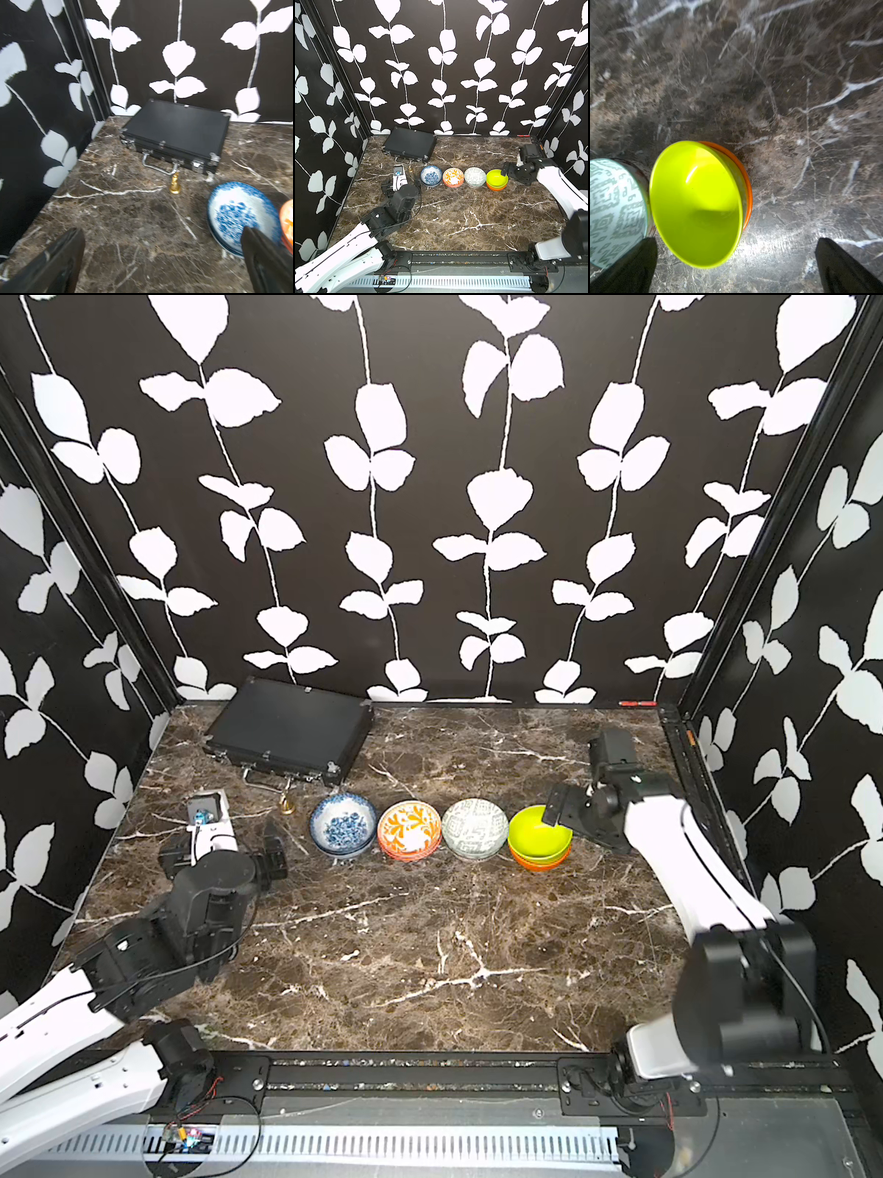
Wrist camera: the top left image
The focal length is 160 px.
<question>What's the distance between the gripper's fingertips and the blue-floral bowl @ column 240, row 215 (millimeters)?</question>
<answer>286 mm.</answer>
